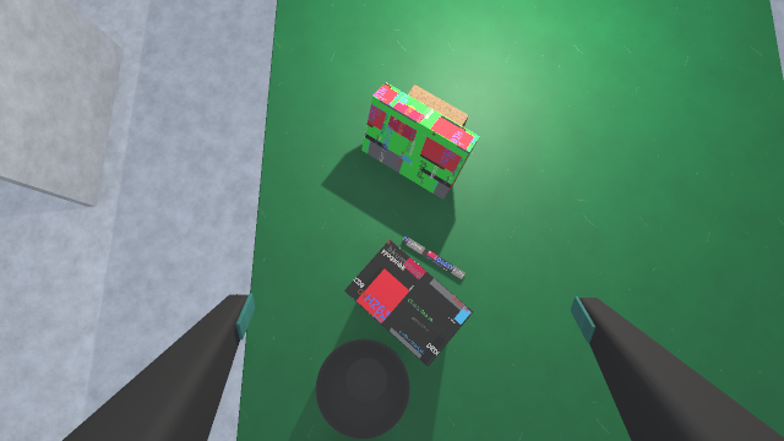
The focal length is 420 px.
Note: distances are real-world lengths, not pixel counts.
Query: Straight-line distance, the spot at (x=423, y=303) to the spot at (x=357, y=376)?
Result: 240 millimeters
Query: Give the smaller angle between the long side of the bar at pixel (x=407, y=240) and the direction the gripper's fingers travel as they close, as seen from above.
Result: 32 degrees
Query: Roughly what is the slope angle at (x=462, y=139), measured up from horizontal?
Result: 23 degrees
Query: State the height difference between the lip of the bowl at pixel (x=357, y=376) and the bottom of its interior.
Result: 67 millimeters
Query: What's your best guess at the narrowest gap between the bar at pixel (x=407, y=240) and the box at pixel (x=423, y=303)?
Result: 28 millimeters
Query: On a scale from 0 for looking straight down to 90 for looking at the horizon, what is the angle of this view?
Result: 11 degrees
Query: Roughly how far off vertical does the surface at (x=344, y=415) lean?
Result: 28 degrees
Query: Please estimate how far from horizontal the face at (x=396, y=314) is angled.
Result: 0 degrees
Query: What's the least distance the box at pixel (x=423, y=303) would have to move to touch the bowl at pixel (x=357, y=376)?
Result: 23 millimeters
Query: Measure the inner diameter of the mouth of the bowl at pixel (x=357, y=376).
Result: 129 millimeters
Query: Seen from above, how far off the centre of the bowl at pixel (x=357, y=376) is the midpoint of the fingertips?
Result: 127 millimeters
